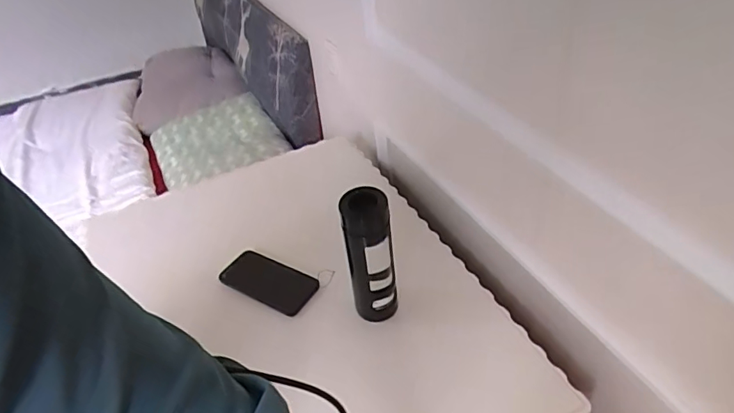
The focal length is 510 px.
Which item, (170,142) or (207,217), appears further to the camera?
(170,142)

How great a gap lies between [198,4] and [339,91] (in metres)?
1.483

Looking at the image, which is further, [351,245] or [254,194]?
[254,194]

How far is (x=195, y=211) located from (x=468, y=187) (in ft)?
2.616

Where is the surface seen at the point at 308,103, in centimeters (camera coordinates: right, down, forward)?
(-17.9, -31.6, 156.6)

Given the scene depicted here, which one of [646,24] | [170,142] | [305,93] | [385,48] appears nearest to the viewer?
[646,24]

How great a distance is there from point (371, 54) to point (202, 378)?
3.222ft

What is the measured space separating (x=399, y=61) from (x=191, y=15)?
1.948 m

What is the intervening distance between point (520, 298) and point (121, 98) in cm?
192.1

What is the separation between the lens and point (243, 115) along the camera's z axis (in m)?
1.837

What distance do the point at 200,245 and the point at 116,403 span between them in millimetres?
1232

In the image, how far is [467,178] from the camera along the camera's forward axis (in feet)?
3.281

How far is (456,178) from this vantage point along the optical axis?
3.409 ft

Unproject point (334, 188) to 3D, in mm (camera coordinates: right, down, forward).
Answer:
(-77, -41, 1189)

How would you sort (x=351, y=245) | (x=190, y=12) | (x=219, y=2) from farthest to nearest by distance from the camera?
1. (x=190, y=12)
2. (x=219, y=2)
3. (x=351, y=245)

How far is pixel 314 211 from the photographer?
1.221 m

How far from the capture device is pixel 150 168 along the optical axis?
1.709 metres

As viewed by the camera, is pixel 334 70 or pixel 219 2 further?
pixel 219 2

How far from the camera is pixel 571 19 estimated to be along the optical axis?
53.4cm

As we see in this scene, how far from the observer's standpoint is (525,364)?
0.711m

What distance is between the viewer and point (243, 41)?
6.290 feet

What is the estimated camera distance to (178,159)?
5.550 feet

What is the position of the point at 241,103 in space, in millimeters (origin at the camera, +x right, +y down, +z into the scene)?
(-477, -392, 1940)
